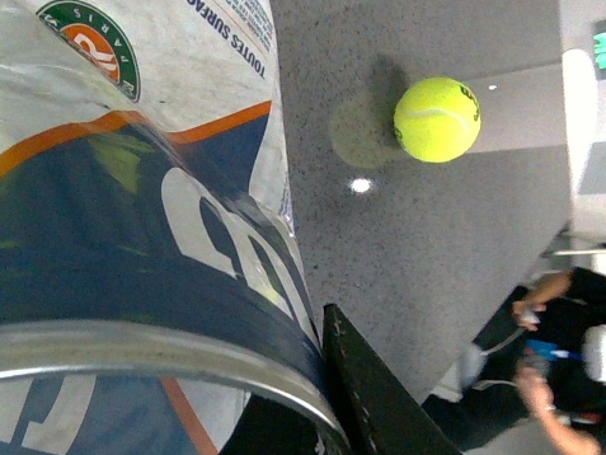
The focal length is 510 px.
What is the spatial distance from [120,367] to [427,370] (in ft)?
1.580

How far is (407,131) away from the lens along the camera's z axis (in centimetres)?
42.1

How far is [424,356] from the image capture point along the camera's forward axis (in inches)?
19.63

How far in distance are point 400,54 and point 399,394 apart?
42.7 centimetres

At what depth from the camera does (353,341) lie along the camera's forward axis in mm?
87

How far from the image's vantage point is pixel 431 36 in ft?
1.667

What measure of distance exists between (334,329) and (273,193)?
0.064 metres

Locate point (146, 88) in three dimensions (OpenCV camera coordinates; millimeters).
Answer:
(-41, -37, 131)

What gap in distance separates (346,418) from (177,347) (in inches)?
1.11

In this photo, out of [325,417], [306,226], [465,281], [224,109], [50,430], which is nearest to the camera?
[325,417]

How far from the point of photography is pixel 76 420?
116 mm

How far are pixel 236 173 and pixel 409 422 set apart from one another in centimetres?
8.5

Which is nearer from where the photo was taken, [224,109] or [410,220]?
[224,109]

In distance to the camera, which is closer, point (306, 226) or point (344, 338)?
point (344, 338)

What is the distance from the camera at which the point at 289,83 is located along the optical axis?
33.3 centimetres

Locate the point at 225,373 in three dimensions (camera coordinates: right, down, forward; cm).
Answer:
(-1.0, 1.9, 6.5)

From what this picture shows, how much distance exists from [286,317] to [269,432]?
0.021 m

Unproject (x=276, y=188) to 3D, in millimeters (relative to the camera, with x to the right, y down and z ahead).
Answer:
(-8, -11, 148)

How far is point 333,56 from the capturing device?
37.4cm

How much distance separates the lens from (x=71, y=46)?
11.5 cm

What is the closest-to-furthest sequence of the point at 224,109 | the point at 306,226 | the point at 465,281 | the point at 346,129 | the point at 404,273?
the point at 224,109, the point at 306,226, the point at 346,129, the point at 404,273, the point at 465,281

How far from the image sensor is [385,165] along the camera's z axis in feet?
1.427

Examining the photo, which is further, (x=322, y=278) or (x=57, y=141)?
(x=322, y=278)
